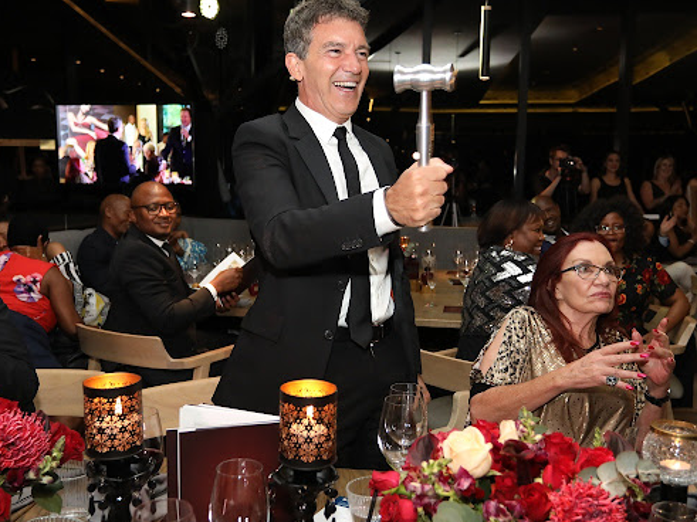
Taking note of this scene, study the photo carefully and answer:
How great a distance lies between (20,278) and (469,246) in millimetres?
3549

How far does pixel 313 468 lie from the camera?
124cm

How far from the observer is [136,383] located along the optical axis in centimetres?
133

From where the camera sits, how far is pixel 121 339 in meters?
3.52

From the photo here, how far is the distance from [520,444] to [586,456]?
114mm

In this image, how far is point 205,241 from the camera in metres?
6.84

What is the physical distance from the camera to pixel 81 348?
3682 millimetres

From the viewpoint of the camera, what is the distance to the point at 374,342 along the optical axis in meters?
2.01

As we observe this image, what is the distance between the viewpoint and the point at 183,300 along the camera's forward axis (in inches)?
146

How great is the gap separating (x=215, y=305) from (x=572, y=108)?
19.1 feet

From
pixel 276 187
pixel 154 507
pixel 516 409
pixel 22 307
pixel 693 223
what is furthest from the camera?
pixel 693 223

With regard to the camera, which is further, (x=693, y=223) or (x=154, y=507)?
(x=693, y=223)

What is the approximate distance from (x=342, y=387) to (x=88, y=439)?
797 millimetres

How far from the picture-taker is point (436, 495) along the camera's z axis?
3.74 feet

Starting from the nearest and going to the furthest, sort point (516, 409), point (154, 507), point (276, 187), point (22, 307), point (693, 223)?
point (154, 507) → point (276, 187) → point (516, 409) → point (22, 307) → point (693, 223)

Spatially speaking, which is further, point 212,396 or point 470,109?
point 470,109

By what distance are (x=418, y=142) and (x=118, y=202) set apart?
392 centimetres

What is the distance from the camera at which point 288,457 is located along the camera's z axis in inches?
49.3

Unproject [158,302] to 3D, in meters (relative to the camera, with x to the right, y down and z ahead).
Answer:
(-0.90, 0.20, 3.67)

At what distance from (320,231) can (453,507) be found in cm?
67

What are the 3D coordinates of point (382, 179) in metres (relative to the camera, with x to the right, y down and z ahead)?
(0.09, -0.22, 2.10)

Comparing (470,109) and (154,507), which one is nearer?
(154,507)

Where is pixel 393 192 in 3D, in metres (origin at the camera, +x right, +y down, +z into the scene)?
(0.09, -0.13, 1.49)
